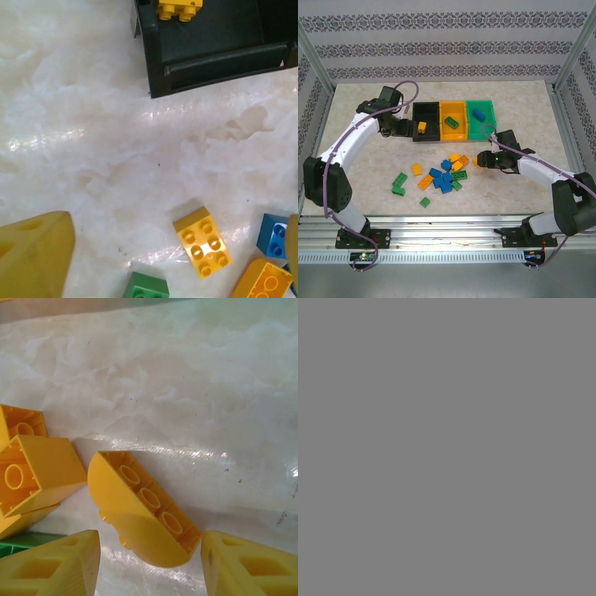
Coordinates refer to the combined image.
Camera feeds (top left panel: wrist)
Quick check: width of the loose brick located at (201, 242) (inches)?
1.2in, roughly.
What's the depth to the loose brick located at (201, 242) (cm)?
That's 24.2cm.
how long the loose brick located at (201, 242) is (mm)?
around 52mm
